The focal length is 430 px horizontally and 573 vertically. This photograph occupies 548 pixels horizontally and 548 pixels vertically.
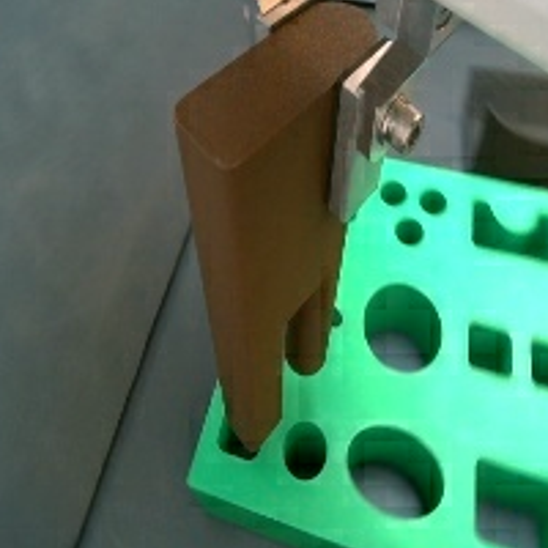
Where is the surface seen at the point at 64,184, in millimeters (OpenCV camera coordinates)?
(-158, -51, 326)

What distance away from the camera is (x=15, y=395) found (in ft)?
0.920

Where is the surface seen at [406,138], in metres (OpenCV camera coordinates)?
(0.036, -0.027, 0.112)

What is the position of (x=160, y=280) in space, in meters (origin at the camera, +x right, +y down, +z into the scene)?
(-0.097, 0.004, 0.371)

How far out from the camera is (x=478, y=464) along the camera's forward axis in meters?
0.254

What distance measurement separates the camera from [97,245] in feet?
1.101

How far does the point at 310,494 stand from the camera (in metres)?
0.250

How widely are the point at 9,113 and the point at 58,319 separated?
11.6cm

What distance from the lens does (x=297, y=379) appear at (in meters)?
0.281

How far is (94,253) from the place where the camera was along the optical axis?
0.333m

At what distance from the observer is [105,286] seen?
33.5cm

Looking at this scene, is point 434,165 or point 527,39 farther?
point 434,165

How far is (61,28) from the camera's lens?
1.137ft

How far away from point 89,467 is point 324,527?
169 mm

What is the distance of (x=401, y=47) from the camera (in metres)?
0.111

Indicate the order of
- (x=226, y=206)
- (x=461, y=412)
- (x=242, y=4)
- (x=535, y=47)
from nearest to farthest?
1. (x=535, y=47)
2. (x=226, y=206)
3. (x=461, y=412)
4. (x=242, y=4)

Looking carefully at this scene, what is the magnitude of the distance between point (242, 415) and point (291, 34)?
121mm

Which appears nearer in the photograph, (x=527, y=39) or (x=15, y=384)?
(x=527, y=39)

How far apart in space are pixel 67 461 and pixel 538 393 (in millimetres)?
308

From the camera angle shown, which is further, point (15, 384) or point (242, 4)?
point (242, 4)

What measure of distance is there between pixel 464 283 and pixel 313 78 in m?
0.228

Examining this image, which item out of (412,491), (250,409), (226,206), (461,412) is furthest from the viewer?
(412,491)

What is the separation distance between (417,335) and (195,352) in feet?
0.576
